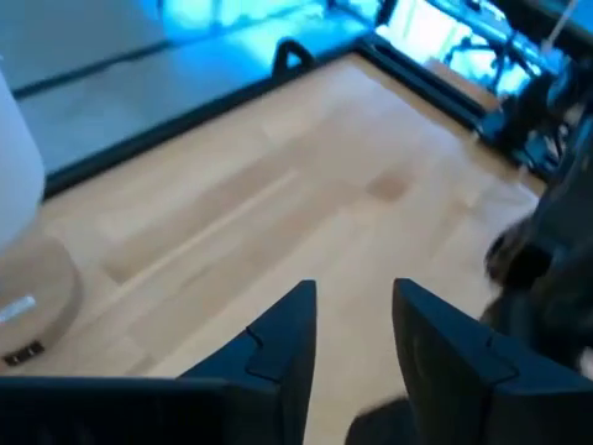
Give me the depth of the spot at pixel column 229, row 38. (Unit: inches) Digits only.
93.9
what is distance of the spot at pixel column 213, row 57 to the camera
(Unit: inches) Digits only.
88.2
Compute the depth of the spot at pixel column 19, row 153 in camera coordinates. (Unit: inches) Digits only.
10.1
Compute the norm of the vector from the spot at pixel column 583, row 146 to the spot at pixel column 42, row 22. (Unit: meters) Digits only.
2.499
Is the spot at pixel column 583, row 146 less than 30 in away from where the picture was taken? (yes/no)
Yes.
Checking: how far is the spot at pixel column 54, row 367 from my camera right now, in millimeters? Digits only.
368
